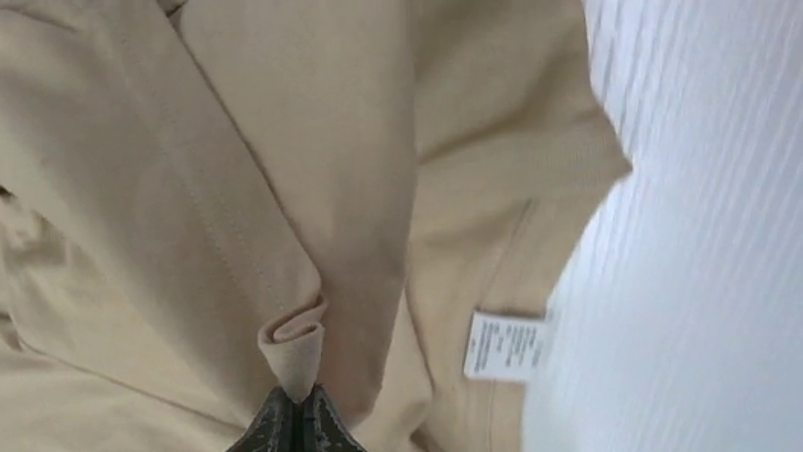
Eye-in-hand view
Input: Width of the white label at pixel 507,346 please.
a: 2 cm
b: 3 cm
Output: b
